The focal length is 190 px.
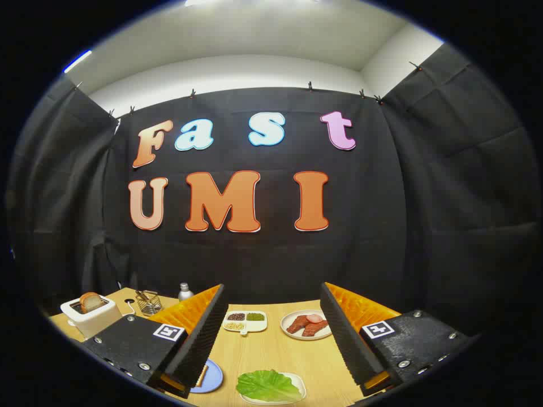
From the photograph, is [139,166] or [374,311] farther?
[139,166]

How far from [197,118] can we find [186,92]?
1.342 ft

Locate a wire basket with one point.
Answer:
[149, 303]

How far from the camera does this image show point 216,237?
2.652 feet

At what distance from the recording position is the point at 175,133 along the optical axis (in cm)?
89.0

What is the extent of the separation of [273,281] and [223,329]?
36.6 cm

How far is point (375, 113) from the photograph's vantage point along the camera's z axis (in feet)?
3.048

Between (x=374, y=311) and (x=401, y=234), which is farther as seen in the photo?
(x=401, y=234)

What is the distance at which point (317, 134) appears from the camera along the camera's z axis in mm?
877

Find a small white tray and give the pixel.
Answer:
[299,385]

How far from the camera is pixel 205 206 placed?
0.819 meters

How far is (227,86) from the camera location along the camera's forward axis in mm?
994

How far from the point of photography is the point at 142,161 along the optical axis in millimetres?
877

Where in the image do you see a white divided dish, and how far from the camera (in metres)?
[245,321], 0.522 metres

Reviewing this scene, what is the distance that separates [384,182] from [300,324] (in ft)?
2.817

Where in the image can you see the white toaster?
(91, 317)

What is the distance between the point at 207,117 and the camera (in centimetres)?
89.5

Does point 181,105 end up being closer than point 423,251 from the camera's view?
No

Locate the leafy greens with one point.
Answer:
(267, 385)

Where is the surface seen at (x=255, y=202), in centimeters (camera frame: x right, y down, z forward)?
(-7.2, -0.5, 82.3)

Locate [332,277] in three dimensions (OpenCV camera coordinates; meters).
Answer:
(0.294, 0.406, 0.787)

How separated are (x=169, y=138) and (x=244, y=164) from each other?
0.513 metres

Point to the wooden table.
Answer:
(274, 353)
